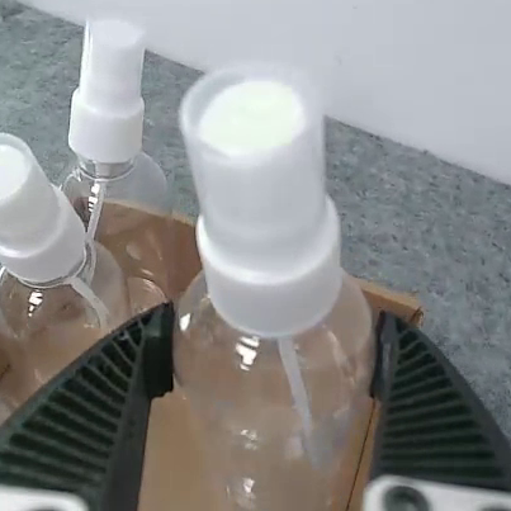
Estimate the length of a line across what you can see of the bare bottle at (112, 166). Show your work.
Physical size: about 3.1 cm
Edges: (65, 175), (153, 160)
Size in pixels = sqrt((153 - 65)^2 + (175 - 160)^2) = 89 px
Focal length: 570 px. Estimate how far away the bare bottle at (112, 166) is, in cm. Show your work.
Depth = focal length * physical size / size in pixels = 570 * 3.1 / 89 = 19.9 cm
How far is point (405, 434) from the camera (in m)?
0.090
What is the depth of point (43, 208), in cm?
13.2
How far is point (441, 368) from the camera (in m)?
0.105
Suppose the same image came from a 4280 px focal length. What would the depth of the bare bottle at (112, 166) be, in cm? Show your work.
Depth = focal length * physical size / size in pixels = 4280 * 3.1 / 89 = 149.1 cm
